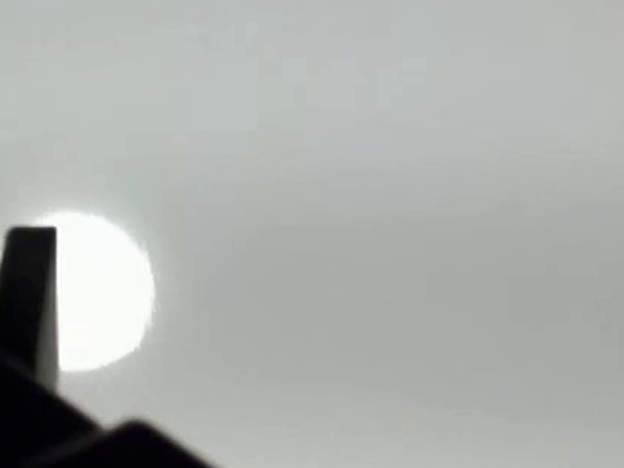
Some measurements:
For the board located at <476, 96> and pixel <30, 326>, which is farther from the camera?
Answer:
board located at <476, 96>
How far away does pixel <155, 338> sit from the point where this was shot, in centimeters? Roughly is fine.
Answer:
58
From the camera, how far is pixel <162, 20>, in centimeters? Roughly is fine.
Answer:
49
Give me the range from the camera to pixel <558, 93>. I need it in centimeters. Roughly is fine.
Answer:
55
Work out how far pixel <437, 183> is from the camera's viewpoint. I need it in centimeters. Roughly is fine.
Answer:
57
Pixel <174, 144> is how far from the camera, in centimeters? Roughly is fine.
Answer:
52
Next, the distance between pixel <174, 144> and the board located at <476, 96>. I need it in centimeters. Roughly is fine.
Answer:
15
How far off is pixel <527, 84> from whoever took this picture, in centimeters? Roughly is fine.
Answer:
55
